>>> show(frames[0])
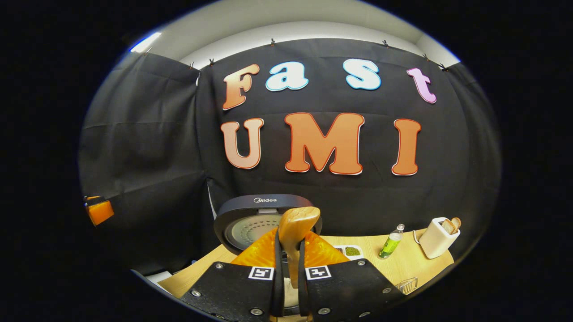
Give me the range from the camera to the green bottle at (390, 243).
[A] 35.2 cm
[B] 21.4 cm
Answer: [A] 35.2 cm
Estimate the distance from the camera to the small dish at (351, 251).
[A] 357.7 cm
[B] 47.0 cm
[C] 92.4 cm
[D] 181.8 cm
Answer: [B] 47.0 cm
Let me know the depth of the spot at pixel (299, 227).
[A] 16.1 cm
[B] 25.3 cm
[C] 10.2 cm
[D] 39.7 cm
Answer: [C] 10.2 cm
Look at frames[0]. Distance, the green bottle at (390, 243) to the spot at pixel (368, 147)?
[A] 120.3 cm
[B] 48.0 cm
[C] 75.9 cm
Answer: [B] 48.0 cm
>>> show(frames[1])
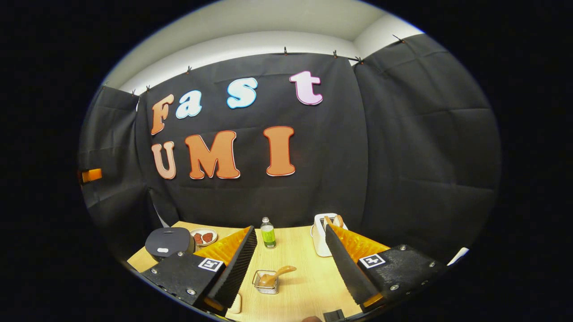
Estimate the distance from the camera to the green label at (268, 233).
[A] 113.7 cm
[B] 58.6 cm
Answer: [B] 58.6 cm
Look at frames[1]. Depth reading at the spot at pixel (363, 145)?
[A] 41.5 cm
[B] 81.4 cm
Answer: [B] 81.4 cm
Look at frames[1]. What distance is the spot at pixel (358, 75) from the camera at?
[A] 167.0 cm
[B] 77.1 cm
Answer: [B] 77.1 cm
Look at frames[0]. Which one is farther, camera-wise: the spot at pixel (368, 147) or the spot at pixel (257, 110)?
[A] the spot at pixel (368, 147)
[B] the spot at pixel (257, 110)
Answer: [B] the spot at pixel (257, 110)
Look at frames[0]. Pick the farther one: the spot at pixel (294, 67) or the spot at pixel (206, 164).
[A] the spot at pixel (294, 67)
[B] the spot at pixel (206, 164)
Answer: [B] the spot at pixel (206, 164)
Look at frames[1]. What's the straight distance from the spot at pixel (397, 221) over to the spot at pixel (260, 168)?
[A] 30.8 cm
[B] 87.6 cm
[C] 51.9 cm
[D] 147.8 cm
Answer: [B] 87.6 cm
